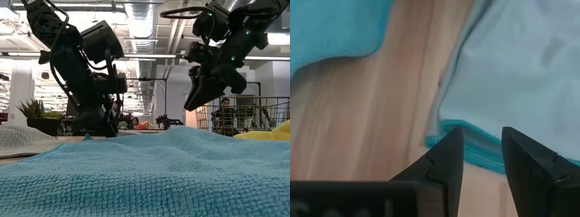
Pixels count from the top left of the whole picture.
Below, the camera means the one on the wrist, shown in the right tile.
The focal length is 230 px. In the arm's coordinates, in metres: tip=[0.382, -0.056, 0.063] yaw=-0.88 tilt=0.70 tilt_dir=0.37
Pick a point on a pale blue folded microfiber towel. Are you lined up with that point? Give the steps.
Pale blue folded microfiber towel: pixel (544, 66)
Going straight down, the gripper lands at: (449, 147)
Offset right in the image ≈ 0.094 m
Offset up in the image ≈ 0.079 m
Image right, in the arm's axes = (cos(yaw), sin(yaw)) = (cos(-0.88), sin(-0.88)) = (0.637, -0.771)
Image up, in the arm's axes = (-sin(yaw), cos(yaw)) = (0.771, 0.637)
Move = offset right * image right + offset up * image up = 0.094 * (0.637, -0.771) + 0.079 * (0.771, 0.637) = (0.121, -0.022) m
Target = tip + move = (0.382, -0.056) + (0.121, -0.022) = (0.503, -0.078) m
Length of the move = sqrt(0.121^2 + (-0.022)^2) = 0.123 m
Lined up (within 0.02 m)? 0.123 >= 0.02, so no
